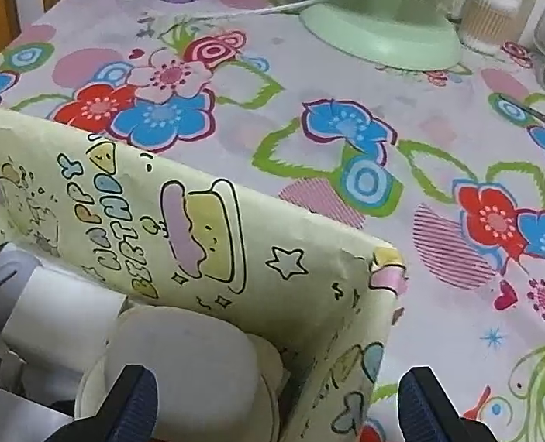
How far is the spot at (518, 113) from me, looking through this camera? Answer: 40.5 cm.
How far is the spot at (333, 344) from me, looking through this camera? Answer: 14.5 cm.
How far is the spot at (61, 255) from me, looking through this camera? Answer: 20.3 cm.
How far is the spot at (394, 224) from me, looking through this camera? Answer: 28.2 cm.
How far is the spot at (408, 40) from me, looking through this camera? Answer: 41.8 cm.
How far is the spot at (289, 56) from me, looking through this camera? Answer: 40.3 cm.
